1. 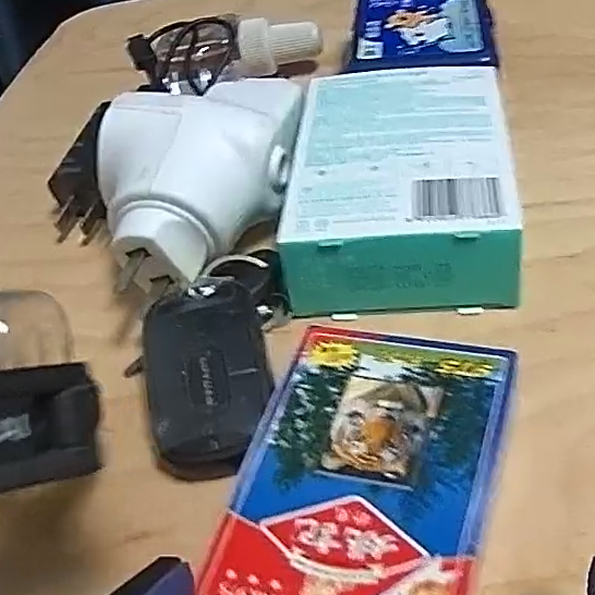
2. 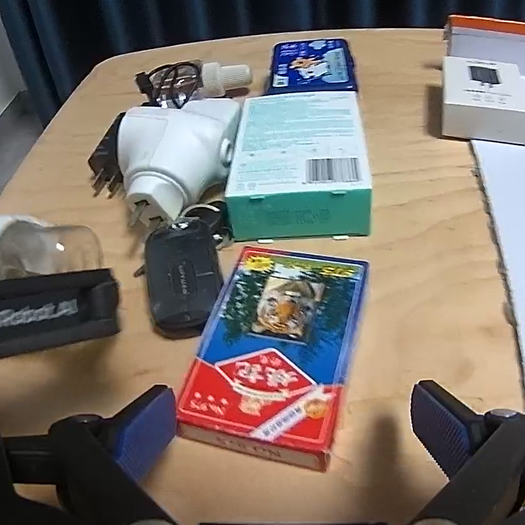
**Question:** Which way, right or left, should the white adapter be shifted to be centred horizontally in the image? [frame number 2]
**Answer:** Right

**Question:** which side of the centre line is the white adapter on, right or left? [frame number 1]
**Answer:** Left

